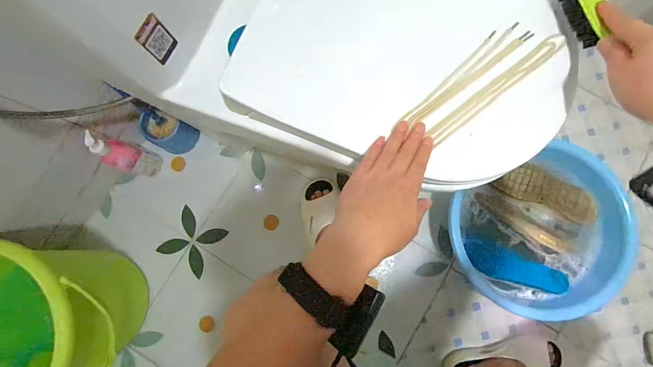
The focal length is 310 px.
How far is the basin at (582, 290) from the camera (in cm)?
71.9
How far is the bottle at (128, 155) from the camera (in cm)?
71.6
